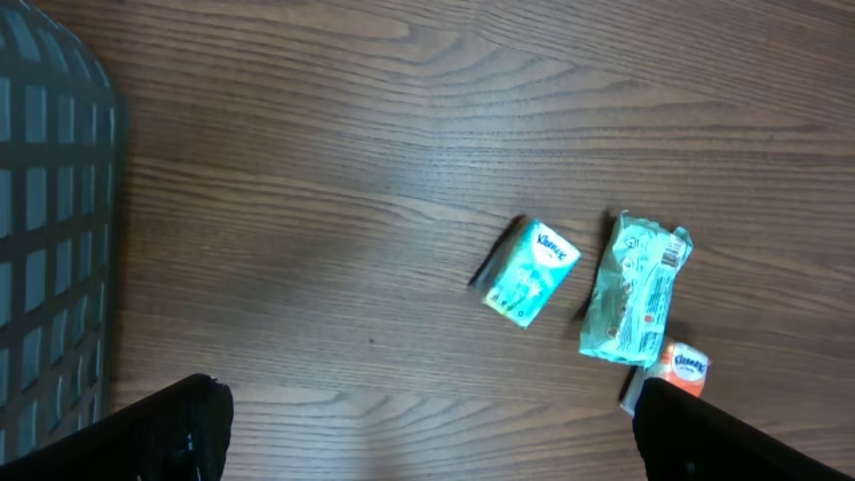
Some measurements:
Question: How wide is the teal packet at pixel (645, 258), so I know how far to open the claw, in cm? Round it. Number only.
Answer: 6

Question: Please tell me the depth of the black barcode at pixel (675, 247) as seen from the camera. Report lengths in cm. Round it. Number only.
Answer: 35

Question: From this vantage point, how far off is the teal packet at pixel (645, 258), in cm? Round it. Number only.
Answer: 34

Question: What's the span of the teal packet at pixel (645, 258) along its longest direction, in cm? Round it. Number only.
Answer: 12

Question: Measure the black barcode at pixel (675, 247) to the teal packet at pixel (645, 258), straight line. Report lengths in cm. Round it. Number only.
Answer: 3

